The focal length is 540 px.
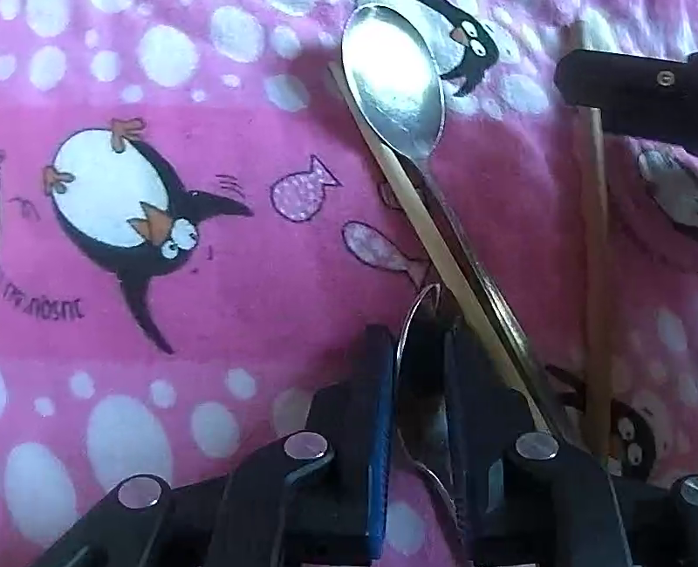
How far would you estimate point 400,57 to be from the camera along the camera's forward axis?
0.158 m

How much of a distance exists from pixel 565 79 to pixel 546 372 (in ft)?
0.305

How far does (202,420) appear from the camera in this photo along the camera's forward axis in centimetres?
11.2

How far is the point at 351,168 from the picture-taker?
14.5cm

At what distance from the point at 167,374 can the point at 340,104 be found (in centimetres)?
9.1

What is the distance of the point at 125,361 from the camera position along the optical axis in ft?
0.371

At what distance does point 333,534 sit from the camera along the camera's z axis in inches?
2.83

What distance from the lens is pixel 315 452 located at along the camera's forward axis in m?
0.083

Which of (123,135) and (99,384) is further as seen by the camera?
(123,135)

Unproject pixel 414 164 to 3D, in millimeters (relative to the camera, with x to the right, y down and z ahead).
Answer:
(18, -34, 149)

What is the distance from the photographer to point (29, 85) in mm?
130

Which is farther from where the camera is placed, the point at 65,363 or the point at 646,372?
the point at 646,372

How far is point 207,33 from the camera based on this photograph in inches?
5.92

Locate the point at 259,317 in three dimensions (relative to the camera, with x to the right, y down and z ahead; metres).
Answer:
(-0.021, 0.008, 0.124)

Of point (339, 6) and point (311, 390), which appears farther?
point (339, 6)

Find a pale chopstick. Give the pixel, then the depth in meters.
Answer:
(414, 207), 0.144 meters

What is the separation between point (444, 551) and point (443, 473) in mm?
19

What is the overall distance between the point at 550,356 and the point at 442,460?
0.042m
